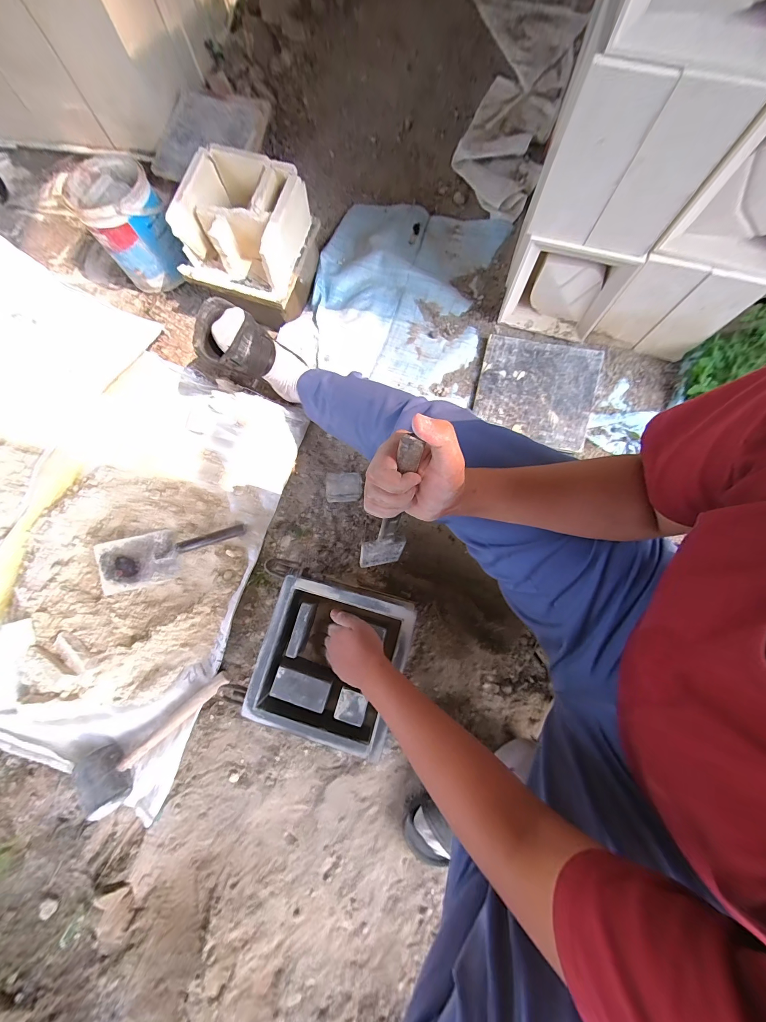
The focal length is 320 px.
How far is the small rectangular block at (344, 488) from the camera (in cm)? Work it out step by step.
Edge pixels: (324, 488), (362, 488)
True size ≈ 8.5 cm
Size in pixels = 362 − 324 = 38 px
Depth = focal length × true size / size in pixels = 320 × 8.5 / 38 = 71.6 cm
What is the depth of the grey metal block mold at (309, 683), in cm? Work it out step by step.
Edge pixels: (358, 589), (308, 739)
True size ≈ 28.6 cm
Size in pixels = √((358 − 308)² + (739 − 589)²) = 158 px
Depth = focal length × true size / size in pixels = 320 × 28.6 / 158 = 57.9 cm
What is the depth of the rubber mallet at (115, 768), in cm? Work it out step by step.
Edge pixels: (73, 781), (227, 684)
True size ≈ 33.9 cm
Size in pixels = √((227 − 73)² + (781 − 684)²) = 182 px
Depth = focal length × true size / size in pixels = 320 × 33.9 / 182 = 59.6 cm
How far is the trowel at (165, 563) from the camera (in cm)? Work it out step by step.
Edge pixels: (98, 569), (247, 531)
True size ≈ 32.5 cm
Size in pixels = √((247 − 98)² + (569 − 531)²) = 154 px
Depth = focal length × true size / size in pixels = 320 × 32.5 / 154 = 67.5 cm
